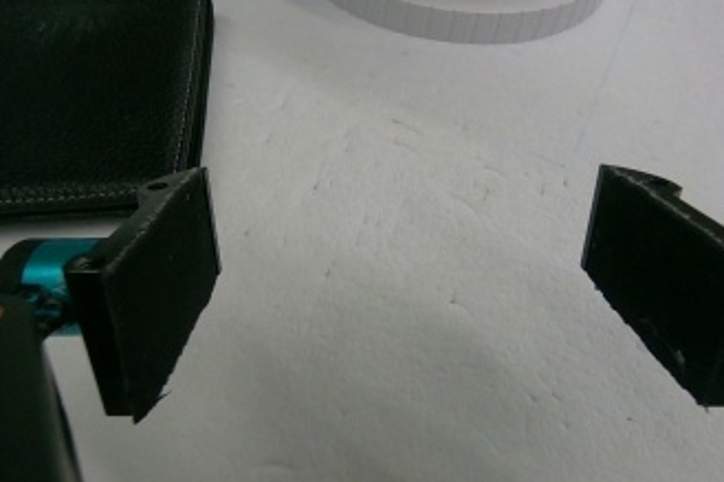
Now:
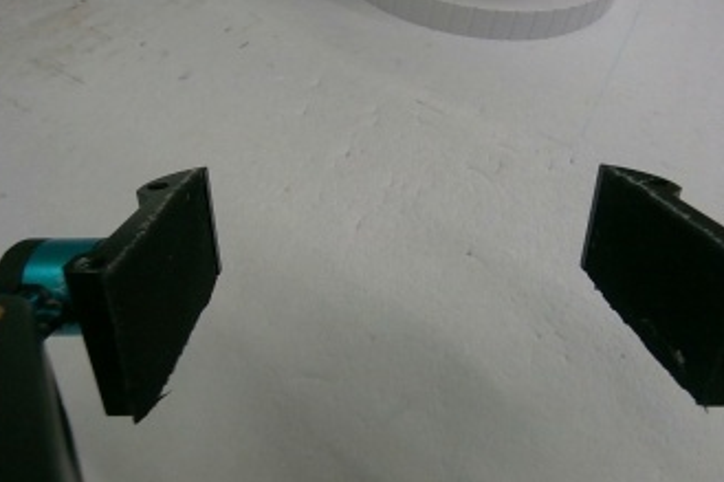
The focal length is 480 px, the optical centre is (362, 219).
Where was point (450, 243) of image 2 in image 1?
[431, 289]
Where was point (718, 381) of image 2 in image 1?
on the gripper
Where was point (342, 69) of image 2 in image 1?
[309, 86]
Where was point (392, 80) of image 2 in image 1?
[365, 97]
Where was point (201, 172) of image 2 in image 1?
on the gripper
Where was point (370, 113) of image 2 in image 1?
[341, 137]
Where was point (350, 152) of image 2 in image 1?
[319, 185]
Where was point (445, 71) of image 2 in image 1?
[424, 84]
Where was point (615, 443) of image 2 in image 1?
out of view
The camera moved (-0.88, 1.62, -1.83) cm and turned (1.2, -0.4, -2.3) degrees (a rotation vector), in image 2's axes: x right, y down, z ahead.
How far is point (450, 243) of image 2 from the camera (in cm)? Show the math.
Match in image 1: (431, 289)
Lens distortion: small
Without the rotation = (431, 289) rotated by (-1.2, 0.4, 2.3) degrees = (432, 302)
Parallax in y = 302 - 243 = 59 px
Pixels from centre = 302 - 219 = 83 px
Depth = (focal length × move down - pixels from centre × move ahead) / parallax = (480 × 1.62 - 83 × (-1.83)) / 59 = (777.6 - (-151.89)) / 59 = 929.49 / 59 = 15.8 cm
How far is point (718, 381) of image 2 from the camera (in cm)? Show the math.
Match in image 1: it moves with the camera, so can't triangulate
Estimated depth ≈ 7.3 cm
